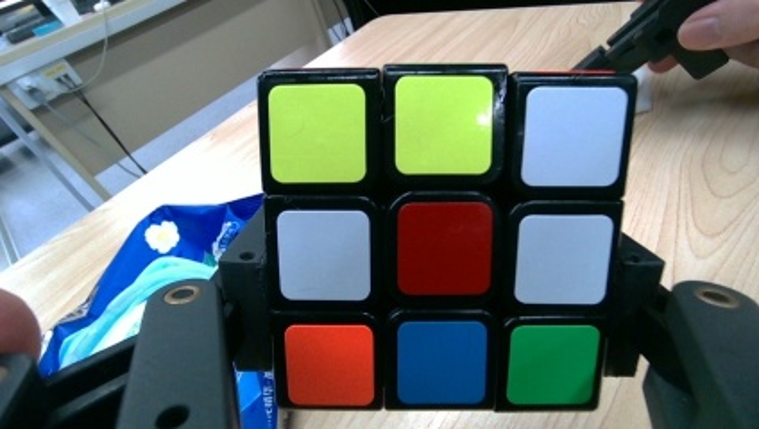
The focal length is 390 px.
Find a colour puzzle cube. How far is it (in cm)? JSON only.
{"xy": [444, 167], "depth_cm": 6.6}
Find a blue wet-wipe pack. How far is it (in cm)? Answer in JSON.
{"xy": [178, 242], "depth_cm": 24.9}
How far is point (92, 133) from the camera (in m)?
1.256
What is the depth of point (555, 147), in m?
0.065
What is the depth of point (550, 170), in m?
0.065
